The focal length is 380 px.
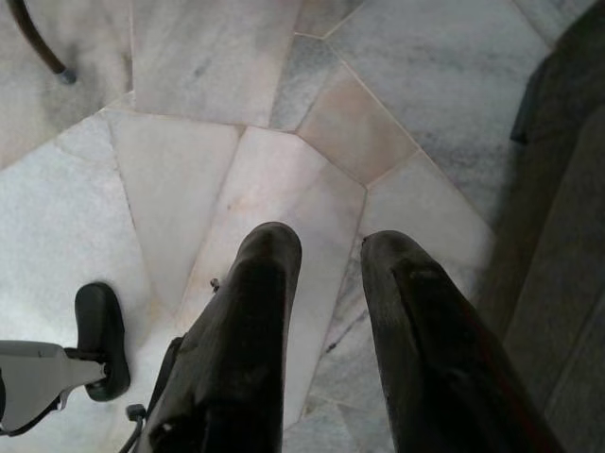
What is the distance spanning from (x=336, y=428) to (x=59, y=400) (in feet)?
1.421

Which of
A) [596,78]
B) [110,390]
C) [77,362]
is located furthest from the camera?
[110,390]

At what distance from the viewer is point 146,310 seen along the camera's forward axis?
25.34 inches

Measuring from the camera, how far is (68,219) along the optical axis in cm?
64.1

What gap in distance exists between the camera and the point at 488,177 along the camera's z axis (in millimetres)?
655

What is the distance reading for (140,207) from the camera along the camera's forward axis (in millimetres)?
643

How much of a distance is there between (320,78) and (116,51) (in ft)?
1.143

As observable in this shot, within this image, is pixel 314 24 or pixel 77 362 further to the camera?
pixel 314 24

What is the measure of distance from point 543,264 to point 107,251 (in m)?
0.630

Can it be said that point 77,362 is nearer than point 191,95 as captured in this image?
Yes

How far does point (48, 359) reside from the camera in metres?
0.480

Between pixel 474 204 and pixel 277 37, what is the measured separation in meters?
0.442

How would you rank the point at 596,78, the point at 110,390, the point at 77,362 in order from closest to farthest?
the point at 596,78 < the point at 77,362 < the point at 110,390

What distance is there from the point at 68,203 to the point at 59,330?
0.216 m

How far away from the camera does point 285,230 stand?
0.100 meters

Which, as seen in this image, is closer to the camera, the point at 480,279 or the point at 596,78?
the point at 596,78

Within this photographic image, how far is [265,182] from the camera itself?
649mm

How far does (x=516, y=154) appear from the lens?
0.657 m

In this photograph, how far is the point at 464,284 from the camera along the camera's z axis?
25.83 inches

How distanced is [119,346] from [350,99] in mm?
564

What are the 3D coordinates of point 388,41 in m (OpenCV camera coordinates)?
(0.148, -0.313, 0.650)

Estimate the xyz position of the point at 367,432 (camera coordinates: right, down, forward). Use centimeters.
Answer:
(11.5, 36.8, 66.8)

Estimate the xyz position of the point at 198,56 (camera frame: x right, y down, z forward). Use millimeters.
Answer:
(-176, -284, 645)
